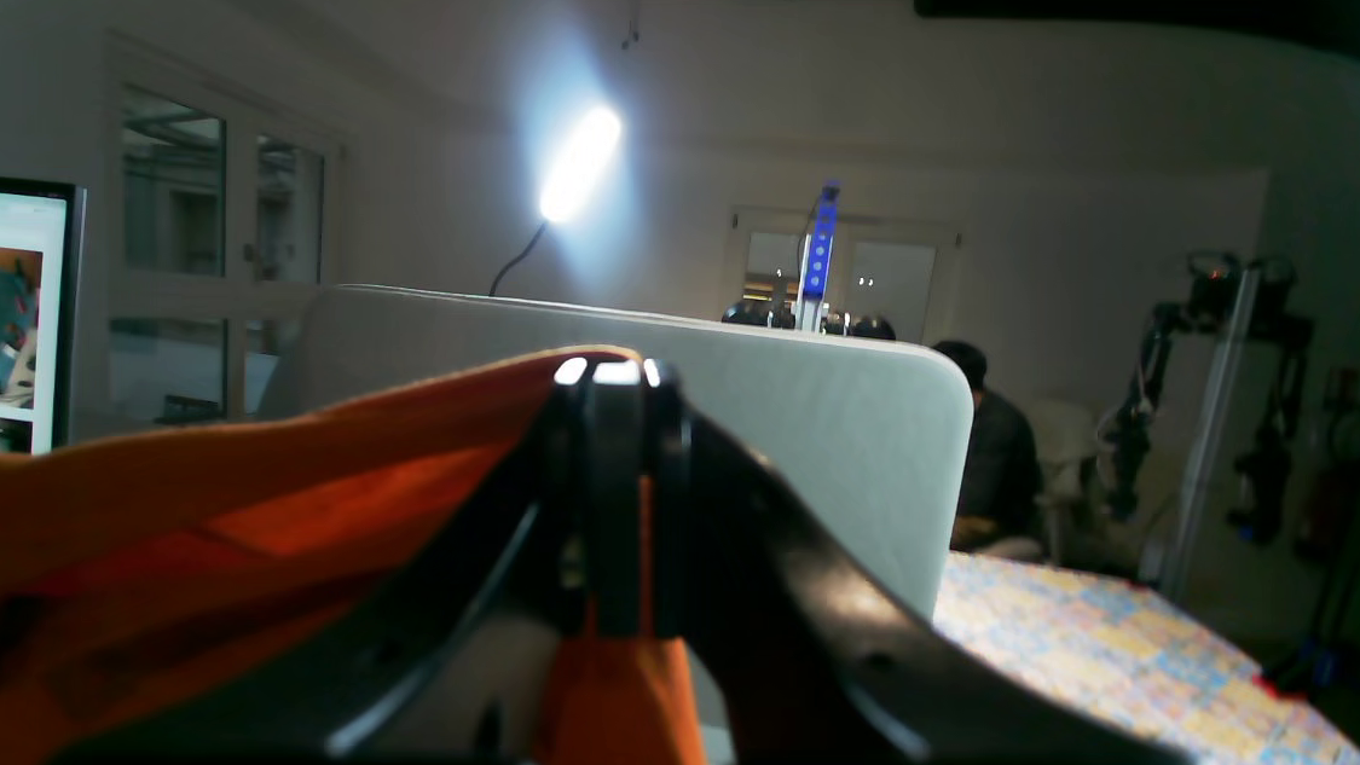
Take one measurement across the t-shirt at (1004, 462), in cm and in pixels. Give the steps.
Real span ≈ 44.3 cm
Endpoints: (994, 520), (1015, 407)
Apparent span = √((1015 − 994)² + (520 − 407)²) = 115 px
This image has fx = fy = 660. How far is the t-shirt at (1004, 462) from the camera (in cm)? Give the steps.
Distance = focal length × real span ÷ apparent span = 660 × 44.3 ÷ 115 = 254.2 cm
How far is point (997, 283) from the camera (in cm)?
326.0
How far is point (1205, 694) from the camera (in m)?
0.91
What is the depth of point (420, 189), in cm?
347.0
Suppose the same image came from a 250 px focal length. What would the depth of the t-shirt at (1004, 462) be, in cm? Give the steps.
Distance = focal length × real span ÷ apparent span = 250 × 44.3 ÷ 115 = 96.3 cm
